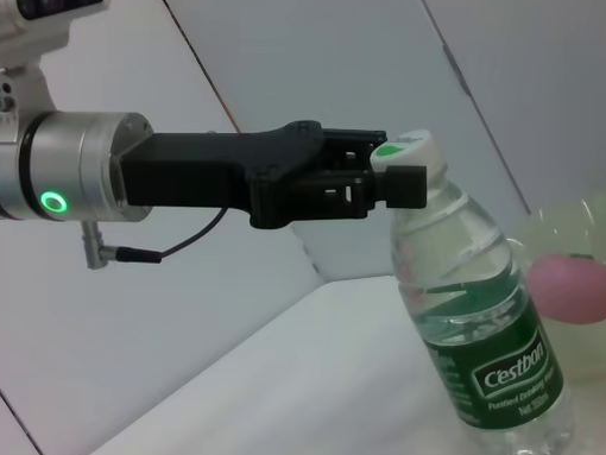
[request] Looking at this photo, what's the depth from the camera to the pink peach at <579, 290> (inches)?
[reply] 18.0 inches.
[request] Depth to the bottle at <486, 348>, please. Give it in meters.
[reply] 0.359 meters.
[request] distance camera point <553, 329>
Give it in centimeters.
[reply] 42.1 centimeters.
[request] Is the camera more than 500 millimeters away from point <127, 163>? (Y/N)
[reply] N.
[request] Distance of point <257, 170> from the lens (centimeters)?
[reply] 34.6 centimeters.
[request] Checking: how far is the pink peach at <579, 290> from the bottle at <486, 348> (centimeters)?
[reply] 13.1 centimeters.
